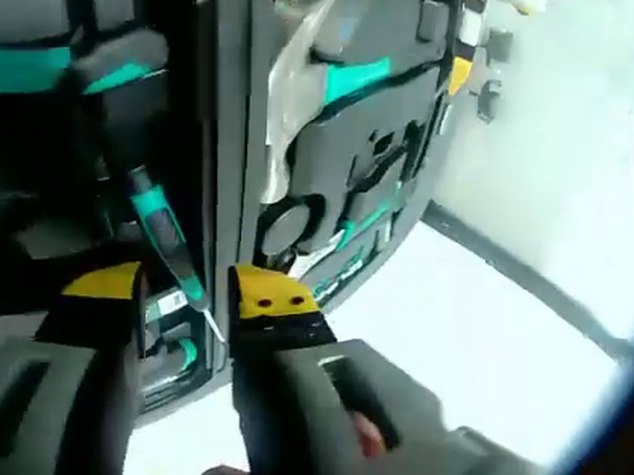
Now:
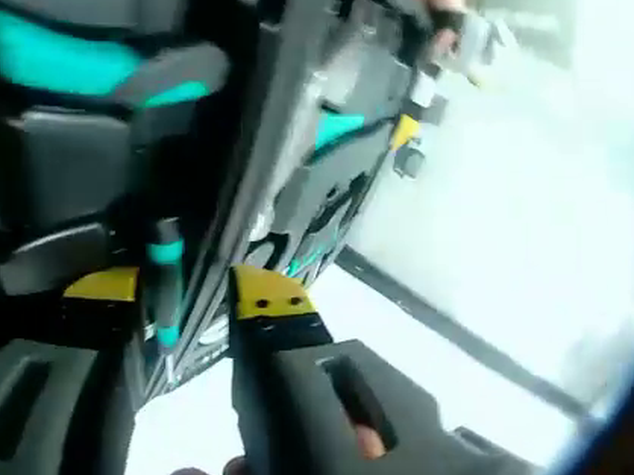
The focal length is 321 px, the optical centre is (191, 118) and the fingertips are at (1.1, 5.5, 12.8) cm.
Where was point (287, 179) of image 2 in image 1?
[292, 139]
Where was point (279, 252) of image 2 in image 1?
[319, 216]
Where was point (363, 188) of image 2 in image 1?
[421, 140]
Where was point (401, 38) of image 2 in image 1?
out of view
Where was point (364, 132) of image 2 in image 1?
[398, 80]
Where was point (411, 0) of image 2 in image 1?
out of view
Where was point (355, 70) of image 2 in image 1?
[352, 17]
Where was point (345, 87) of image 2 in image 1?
[340, 36]
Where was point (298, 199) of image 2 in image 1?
[317, 158]
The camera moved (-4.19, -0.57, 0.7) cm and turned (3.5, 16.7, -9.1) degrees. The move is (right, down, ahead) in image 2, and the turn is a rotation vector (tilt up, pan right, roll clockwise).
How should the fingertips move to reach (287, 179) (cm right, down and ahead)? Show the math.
Same point in image 1: (292, 139)
Lens distortion: small
Corrected for the turn = (292, 139) rotated by (-3.5, -16.7, 9.1) degrees = (190, 165)
Disparity in x = 190 - 287 = -97 px
Pixels from centre = 190 - 191 = -1 px
Depth = (focal length · move right - pixels from centre · move ahead) / disparity = (321 · (-4.19) - (-1) · 0.7) / (-97) = (-1344.99 - (-0.7)) / (-97) = -1344.29 / (-97) = 13.9 cm
Right of the camera ≈ 4.3 cm
Down from the camera ≈ 2.8 cm
Offset = (right, down, depth) - fingertips = (4.3, 2.8, 13.9) - (1.1, 5.5, 12.8) = (3.2, -2.7, 1.1) cm
Between the fingers? no
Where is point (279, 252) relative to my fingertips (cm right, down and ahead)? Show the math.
Same point in image 1: (319, 216)
Lens distortion: significant, but it mostly cancels in the depth
Corrected for the turn = (319, 216) rotated by (-3.5, -16.7, 9.1) degrees = (204, 242)
Disparity in x = 204 - 279 = -75 px
Pixels from centre = 204 - 191 = 13 px
Depth = (focal length · move right - pixels from centre · move ahead) / disparity = (321 · (-4.19) - 13 · 0.7) / (-75) = (-1344.99 - 9.1) / (-75) = -1354.09 / (-75) = 18.1 cm
Right of the camera ≈ 5.4 cm
Down from the camera ≈ 8.3 cm
Offset = (right, down, depth) - fingertips = (5.4, 8.3, 18.1) - (1.1, 5.5, 12.8) = (4.3, 2.8, 5.3) cm
Between the fingers? no
